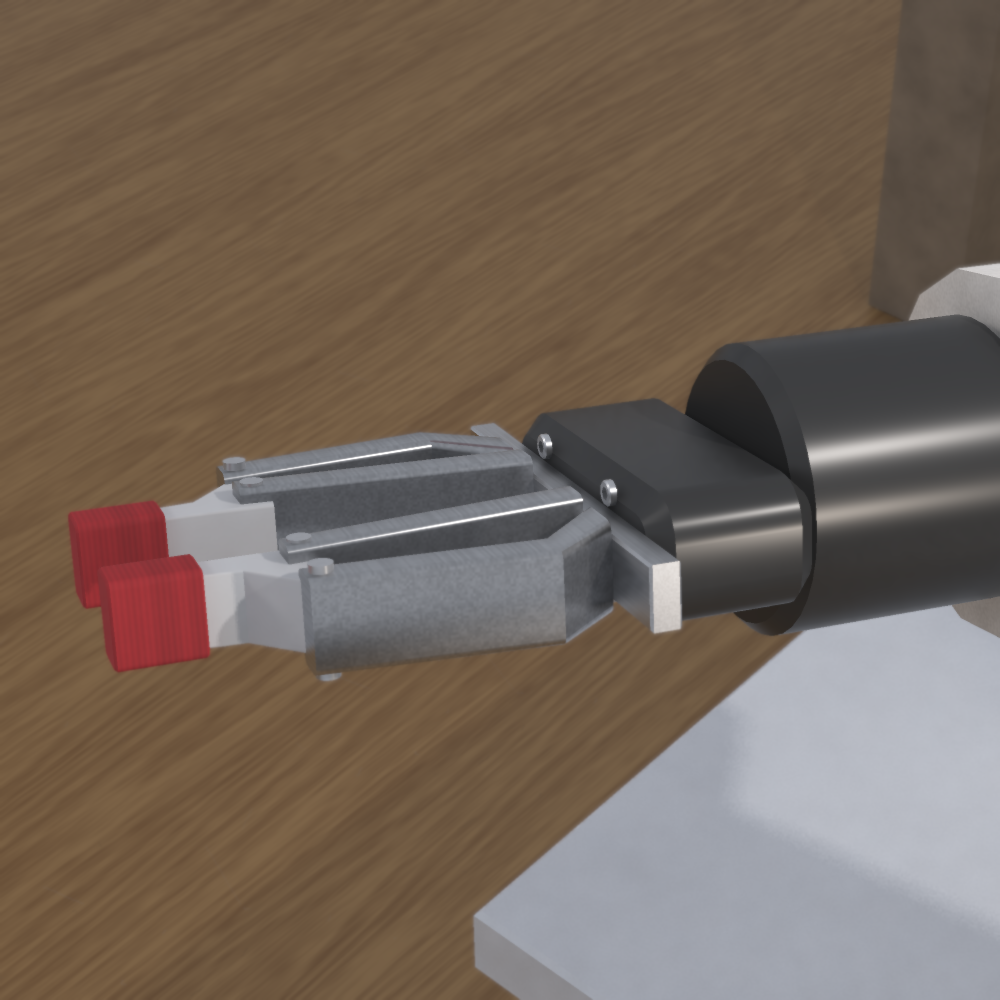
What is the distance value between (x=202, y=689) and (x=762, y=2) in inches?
50.16

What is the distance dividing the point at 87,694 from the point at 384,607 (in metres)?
1.364

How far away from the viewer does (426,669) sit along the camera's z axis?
1.713 m

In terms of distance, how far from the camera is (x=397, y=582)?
37.1 centimetres

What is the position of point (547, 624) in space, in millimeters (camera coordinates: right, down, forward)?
(8, 22, 380)

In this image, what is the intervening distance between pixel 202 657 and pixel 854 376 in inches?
5.30

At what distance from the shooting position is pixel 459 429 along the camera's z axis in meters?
1.952

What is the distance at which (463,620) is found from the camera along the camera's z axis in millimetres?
376

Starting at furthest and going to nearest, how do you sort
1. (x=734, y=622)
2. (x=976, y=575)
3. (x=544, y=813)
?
1. (x=734, y=622)
2. (x=544, y=813)
3. (x=976, y=575)

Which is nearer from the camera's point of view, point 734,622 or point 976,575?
point 976,575

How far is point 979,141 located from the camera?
1.905 metres

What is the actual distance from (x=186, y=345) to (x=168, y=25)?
0.657 metres

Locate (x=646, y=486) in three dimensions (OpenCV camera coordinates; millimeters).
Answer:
(27, -2, 398)

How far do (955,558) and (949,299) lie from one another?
0.062 m

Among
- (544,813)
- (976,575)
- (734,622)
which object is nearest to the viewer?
(976,575)

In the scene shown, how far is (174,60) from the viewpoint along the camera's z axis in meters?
2.495

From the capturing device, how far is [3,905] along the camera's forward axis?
153.3cm

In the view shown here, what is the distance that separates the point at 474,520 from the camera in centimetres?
39.4

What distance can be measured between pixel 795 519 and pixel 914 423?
3.6 centimetres

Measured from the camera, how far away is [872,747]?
29.87 inches

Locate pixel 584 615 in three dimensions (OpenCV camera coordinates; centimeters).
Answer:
(1.5, 2.0, 38.6)

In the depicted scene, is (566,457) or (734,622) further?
(734,622)
